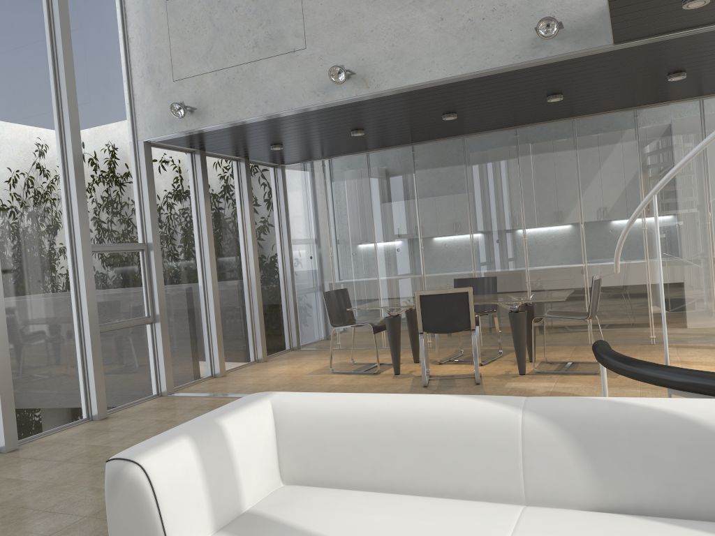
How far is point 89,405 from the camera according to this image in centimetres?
571

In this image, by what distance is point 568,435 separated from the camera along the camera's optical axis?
85.1 inches

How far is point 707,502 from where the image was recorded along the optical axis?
197 centimetres

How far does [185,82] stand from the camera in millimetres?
6189

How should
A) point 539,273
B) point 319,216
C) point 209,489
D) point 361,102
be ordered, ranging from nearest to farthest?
point 209,489 → point 361,102 → point 539,273 → point 319,216

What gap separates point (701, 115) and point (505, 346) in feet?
11.2

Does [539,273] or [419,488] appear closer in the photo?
[419,488]

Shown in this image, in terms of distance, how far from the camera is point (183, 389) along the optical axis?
679 cm

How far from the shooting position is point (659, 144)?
22.7ft

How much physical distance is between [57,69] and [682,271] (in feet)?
22.1

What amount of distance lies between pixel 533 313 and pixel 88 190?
4637mm

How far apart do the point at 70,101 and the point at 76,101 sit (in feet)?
0.21

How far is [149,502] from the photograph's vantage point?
2028 mm

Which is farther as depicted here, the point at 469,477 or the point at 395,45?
the point at 395,45

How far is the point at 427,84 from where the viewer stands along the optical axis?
517 cm

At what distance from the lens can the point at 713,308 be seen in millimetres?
6831

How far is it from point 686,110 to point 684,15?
122 inches

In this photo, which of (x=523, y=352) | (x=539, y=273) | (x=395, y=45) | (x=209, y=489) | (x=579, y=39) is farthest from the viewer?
(x=539, y=273)

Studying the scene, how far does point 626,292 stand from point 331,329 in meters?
3.88

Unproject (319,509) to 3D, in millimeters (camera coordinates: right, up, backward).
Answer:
(-140, -891, -2281)

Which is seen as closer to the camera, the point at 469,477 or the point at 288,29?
the point at 469,477

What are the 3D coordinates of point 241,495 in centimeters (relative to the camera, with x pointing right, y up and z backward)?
(-44, -87, -238)

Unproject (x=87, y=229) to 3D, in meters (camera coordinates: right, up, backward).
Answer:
(-2.49, 0.36, -5.72)
